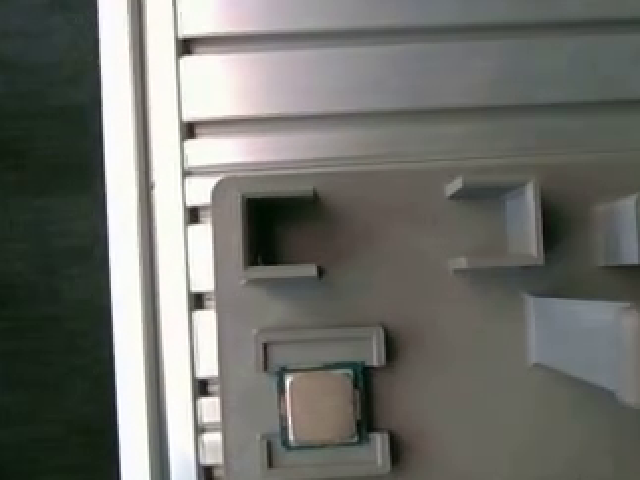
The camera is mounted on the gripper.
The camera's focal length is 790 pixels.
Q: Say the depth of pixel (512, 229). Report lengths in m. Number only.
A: 0.353
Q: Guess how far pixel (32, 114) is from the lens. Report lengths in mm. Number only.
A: 1229
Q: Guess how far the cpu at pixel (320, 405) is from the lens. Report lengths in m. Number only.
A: 0.345
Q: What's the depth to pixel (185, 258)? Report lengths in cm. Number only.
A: 36.8
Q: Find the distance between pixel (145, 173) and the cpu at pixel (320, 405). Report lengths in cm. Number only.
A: 13.6
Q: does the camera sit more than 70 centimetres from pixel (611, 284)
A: no
